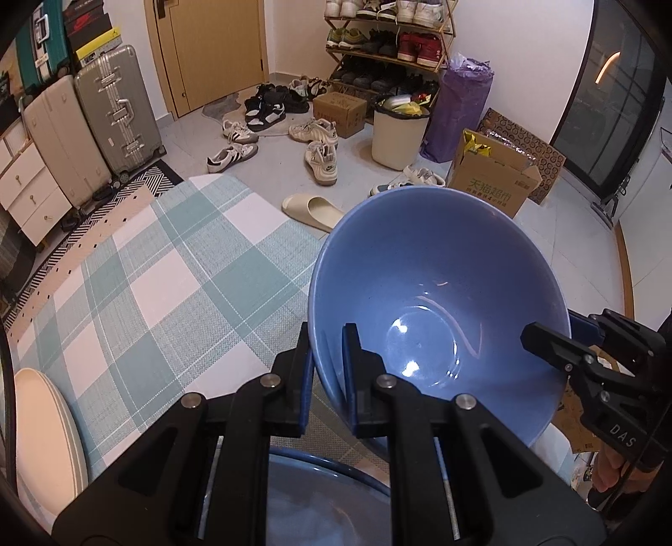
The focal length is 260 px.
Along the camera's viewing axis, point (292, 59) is 81 inches out.
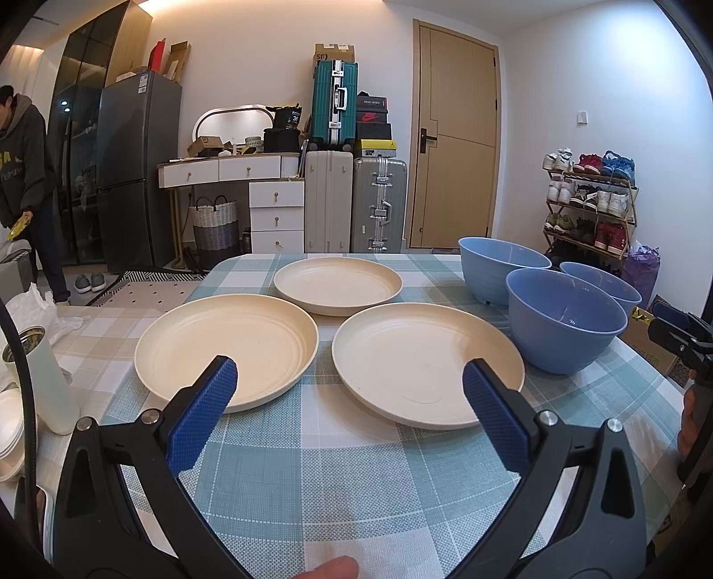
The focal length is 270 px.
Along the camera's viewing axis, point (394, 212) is 89 inches out.
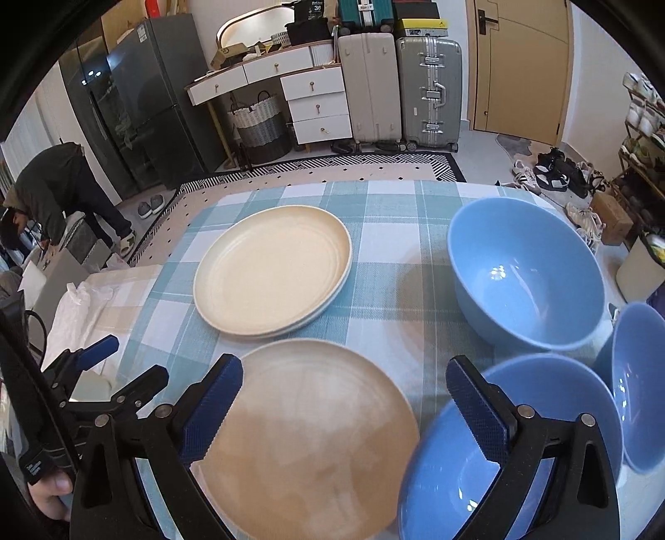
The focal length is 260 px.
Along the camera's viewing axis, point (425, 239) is 14 inches out.
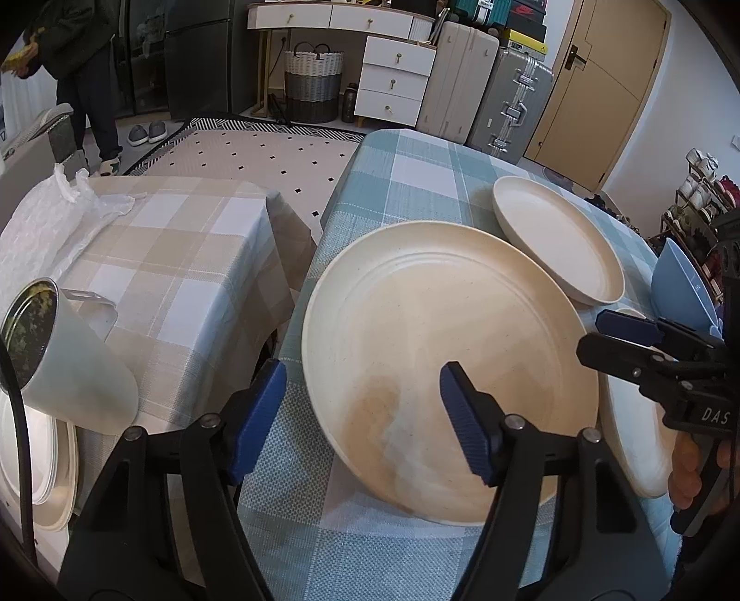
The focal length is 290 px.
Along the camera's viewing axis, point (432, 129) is 68 inches out.
